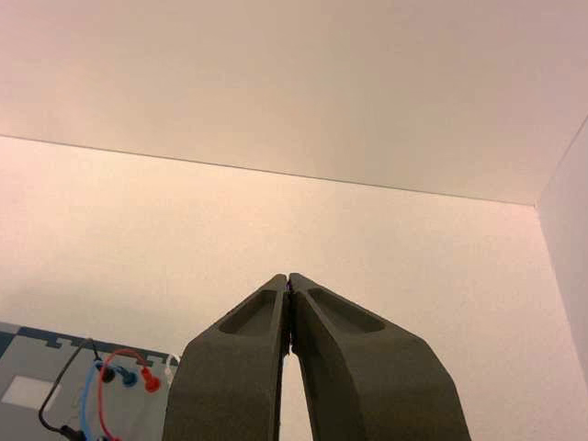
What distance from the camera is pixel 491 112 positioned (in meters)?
0.56

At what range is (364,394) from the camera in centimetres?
7.0

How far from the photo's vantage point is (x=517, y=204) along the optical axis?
65.3 centimetres

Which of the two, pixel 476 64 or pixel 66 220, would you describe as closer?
pixel 476 64

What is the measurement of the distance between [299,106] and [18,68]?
1.602 feet

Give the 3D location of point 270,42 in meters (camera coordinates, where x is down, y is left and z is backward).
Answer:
(-0.245, 0.033, -0.534)

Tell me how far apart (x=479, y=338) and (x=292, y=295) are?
0.45m

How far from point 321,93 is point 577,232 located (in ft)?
1.28

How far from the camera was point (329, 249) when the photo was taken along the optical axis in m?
0.58

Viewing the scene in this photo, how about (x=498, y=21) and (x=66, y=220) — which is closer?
(x=498, y=21)

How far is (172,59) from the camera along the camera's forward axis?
1.885ft

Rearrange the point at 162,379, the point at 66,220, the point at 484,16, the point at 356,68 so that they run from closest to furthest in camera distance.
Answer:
the point at 162,379 → the point at 484,16 → the point at 356,68 → the point at 66,220

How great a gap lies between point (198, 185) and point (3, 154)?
406 millimetres

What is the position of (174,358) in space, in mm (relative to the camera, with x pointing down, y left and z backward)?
(138, 120, -383)

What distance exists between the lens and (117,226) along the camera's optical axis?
60.2cm

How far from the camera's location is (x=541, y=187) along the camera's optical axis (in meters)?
0.63

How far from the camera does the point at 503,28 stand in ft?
1.59

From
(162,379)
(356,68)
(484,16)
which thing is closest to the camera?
(162,379)

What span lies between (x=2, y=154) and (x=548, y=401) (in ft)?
3.10

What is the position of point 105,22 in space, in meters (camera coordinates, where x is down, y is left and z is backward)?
(-0.292, 0.278, -0.551)

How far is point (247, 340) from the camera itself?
0.09m

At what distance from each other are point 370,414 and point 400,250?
21.04 inches

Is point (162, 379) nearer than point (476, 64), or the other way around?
point (162, 379)
